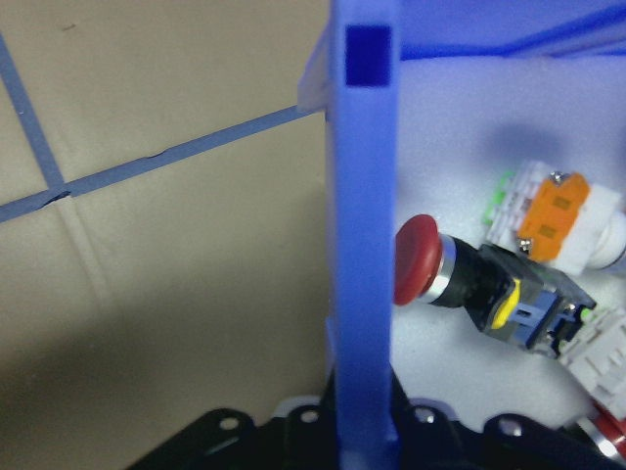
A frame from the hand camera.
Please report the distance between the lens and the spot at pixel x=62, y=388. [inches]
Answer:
10.8 in
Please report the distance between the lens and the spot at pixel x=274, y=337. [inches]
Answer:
12.3 in
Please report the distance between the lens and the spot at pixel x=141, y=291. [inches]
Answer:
11.5 in
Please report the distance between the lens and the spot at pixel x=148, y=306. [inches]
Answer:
11.5 in
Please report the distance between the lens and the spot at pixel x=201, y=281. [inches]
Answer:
11.9 in
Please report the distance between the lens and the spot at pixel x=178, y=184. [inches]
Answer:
12.0 in
